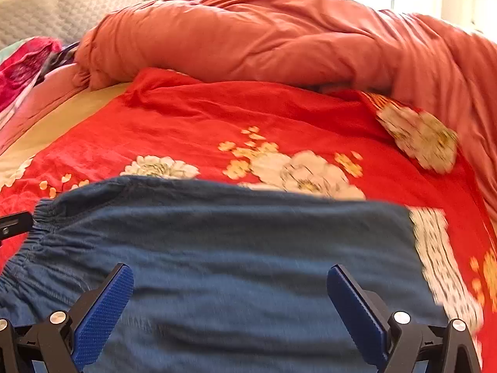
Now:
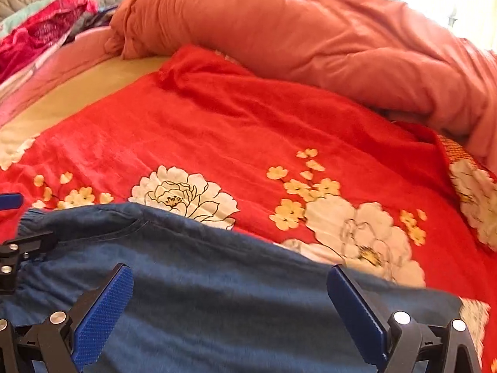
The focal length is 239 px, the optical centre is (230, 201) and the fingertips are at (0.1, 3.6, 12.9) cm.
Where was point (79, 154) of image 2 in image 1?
[74, 160]
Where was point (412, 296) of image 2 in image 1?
[353, 207]
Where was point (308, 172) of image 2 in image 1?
[251, 141]
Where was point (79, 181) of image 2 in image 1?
[77, 178]
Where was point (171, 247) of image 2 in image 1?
[153, 200]
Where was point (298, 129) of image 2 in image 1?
[241, 114]
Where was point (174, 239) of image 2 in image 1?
[154, 193]
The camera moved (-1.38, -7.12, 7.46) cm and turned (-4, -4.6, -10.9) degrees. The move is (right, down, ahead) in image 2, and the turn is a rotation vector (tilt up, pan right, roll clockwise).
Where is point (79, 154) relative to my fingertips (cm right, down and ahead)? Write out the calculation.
Same point in image 1: (74, 160)
Lens distortion: too large to triangulate
Estimated depth: about 25.6 cm
Right of the camera: about -19.2 cm
Down from the camera: about -5.9 cm
From the fingertips = (right, down, depth) - fingertips = (-19.2, -5.9, 25.6) - (0.1, 3.6, 12.9) = (-19.3, -9.5, 12.7) cm
Would closing now pinch that exact spot? no
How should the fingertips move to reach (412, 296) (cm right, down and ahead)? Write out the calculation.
Same point in image 1: (353, 207)
Lens distortion: too large to triangulate
Estimated depth: about 15.5 cm
Right of the camera: about 16.4 cm
Down from the camera: about 8.6 cm
From the fingertips = (right, down, depth) - fingertips = (16.4, 8.6, 15.5) - (0.1, 3.6, 12.9) = (16.3, 5.0, 2.6) cm
Would closing now pinch that exact spot? no
